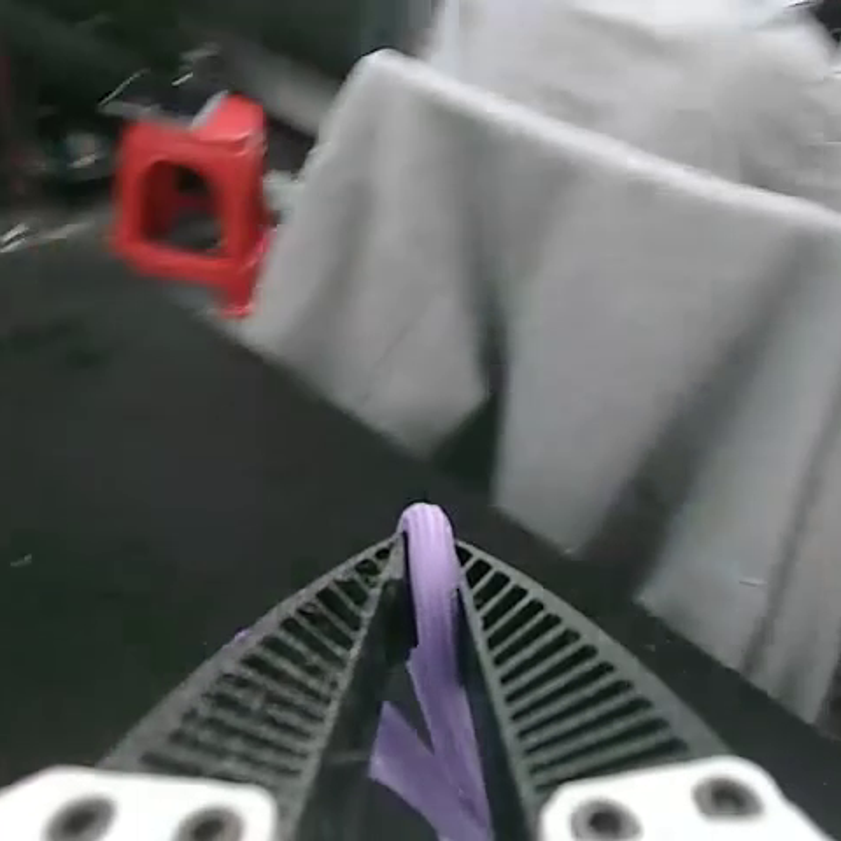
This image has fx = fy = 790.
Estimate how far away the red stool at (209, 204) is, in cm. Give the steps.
Physical span ≈ 30.1 cm
Opposite edges: (116, 199), (263, 207)
Apparent span = √((263 − 116)² + (207 − 199)²) = 147 px
Distance from the camera = focal length × physical span ÷ apparent span = 790 × 30.1 ÷ 147 = 161.8 cm
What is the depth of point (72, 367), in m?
0.600
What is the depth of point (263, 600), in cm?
48.3
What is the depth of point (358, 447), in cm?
60.3
